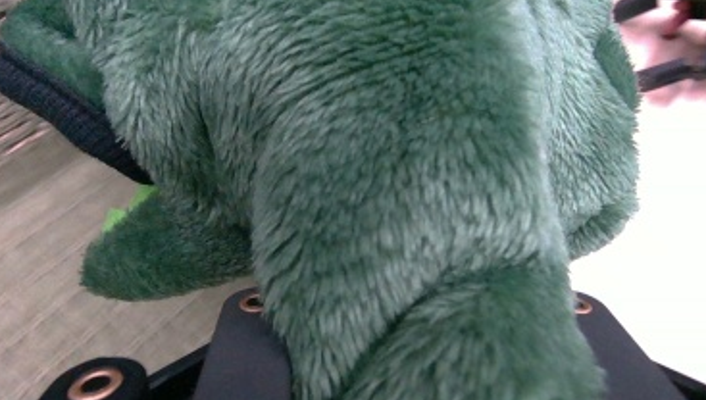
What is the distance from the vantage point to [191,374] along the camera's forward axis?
0.076 m

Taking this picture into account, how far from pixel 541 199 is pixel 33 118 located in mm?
322

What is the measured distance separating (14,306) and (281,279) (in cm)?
26.1

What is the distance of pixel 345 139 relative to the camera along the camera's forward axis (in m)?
0.070

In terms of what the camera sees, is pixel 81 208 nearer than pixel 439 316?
No

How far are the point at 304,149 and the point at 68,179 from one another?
0.929ft

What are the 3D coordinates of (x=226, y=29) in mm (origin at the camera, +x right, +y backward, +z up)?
(-23, -75, 31)

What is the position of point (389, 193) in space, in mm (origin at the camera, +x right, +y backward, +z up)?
(6, -67, 1)

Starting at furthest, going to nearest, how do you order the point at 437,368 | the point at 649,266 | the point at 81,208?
the point at 649,266
the point at 81,208
the point at 437,368

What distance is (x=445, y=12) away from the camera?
0.237 ft

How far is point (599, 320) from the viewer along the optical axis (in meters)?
0.076

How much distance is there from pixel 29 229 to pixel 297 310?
28.0cm

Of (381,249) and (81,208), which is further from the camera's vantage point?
(81,208)

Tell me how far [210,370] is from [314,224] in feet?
0.092

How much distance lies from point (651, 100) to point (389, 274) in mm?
431

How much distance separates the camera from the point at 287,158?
7.1 cm

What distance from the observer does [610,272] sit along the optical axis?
0.303 metres

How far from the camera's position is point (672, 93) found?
39.3cm

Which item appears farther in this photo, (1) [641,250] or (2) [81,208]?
(1) [641,250]

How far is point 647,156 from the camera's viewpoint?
1.166ft

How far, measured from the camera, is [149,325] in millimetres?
247

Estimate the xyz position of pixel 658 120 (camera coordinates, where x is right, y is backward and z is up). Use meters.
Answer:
(0.276, -0.376, 0.072)

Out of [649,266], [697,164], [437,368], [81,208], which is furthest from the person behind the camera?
[697,164]
